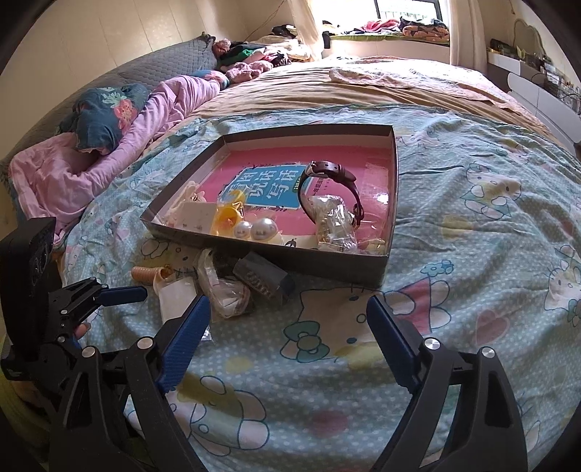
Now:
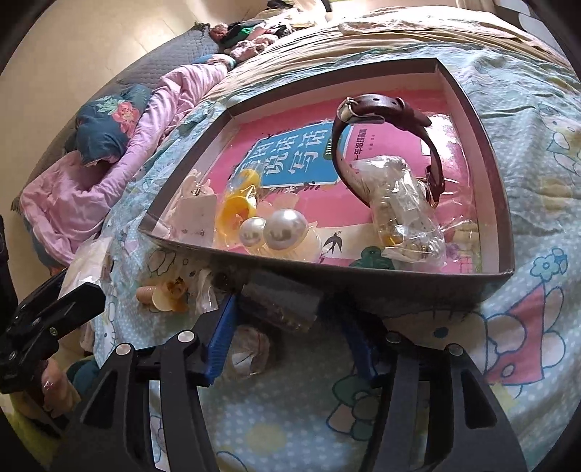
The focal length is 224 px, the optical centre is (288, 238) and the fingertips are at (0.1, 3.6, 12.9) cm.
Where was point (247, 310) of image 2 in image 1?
[238, 275]
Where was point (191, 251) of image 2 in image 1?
[186, 241]
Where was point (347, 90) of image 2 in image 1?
[319, 141]
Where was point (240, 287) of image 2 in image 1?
[230, 262]
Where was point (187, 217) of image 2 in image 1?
[191, 215]
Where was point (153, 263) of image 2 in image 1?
[147, 248]
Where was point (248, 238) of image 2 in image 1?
[239, 233]
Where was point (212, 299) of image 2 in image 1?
[210, 268]
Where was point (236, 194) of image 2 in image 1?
[228, 205]
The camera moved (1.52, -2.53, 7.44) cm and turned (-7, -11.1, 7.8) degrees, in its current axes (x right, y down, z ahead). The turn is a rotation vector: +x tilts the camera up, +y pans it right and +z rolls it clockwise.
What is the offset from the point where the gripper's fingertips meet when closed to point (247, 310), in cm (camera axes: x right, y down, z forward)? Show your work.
Match in image 1: (238, 275)
Lens distortion: small
Without the rotation = (238, 275) rotated by (7, 11.1, -7.8) degrees = (286, 250)
Shift in y = 250 - 310 = -60 px
Pixels from centre = 250 - 238 = 12 px
Depth = (focal length · move down - pixels from centre · move ahead) / shift = (224 · (-2.53) - 12 · 7.44) / (-60) = (-566.72 - 89.28) / (-60) = -656 / (-60) = 10.9 cm
Right of the camera ≈ -2.1 cm
Down from the camera ≈ 3.7 cm
From the fingertips = (right, down, depth) - fingertips = (-2.1, 3.7, 10.9) - (0.1, 3.6, 12.9) = (-2.2, 0.1, -2.0) cm
Would the fingertips close on that exact spot? maybe
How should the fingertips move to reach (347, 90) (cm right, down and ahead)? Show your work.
Match in image 1: (319, 141)
Lens distortion: too large to triangulate
Depth ≈ 20.8 cm
Right of the camera ≈ 6.8 cm
Down from the camera ≈ -16.9 cm
From the fingertips = (right, down, depth) - fingertips = (6.8, -16.9, 20.8) - (0.1, 3.6, 12.9) = (6.7, -20.5, 7.9) cm
Would the fingertips close on that exact spot? no
